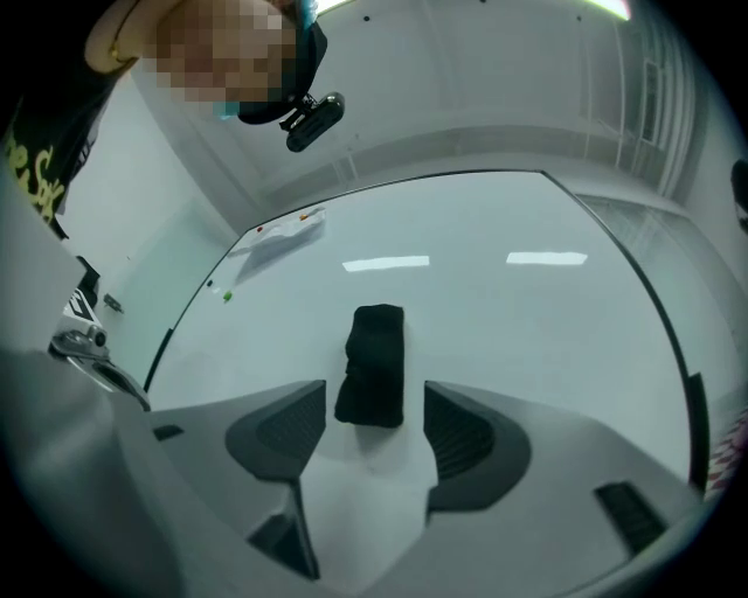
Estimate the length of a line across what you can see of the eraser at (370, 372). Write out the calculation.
Actual size ≈ 10.2 cm
Opposite edges: (368, 426), (373, 305)
Size in the image = √((373 - 368)² + (426 - 305)²) = 121 px
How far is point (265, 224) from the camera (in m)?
0.65
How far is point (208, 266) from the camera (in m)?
1.41
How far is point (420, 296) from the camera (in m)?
0.21
